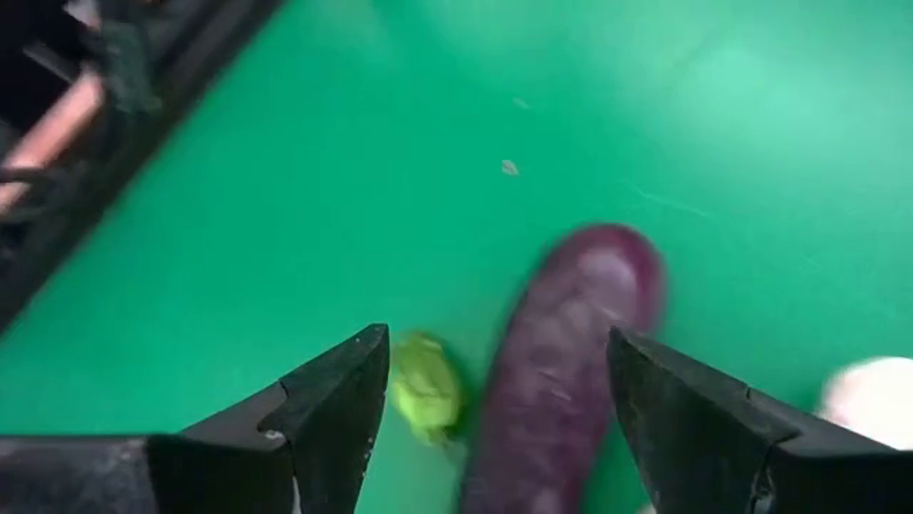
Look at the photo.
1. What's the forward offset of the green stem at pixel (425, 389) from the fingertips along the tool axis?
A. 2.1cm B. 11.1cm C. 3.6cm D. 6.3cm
C. 3.6cm
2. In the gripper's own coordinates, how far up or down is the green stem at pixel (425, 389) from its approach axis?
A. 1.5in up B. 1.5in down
B. 1.5in down
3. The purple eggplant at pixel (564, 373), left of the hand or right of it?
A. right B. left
A. right
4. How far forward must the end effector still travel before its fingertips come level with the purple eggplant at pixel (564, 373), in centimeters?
1.3cm
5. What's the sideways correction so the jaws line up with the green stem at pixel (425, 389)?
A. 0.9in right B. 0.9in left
B. 0.9in left
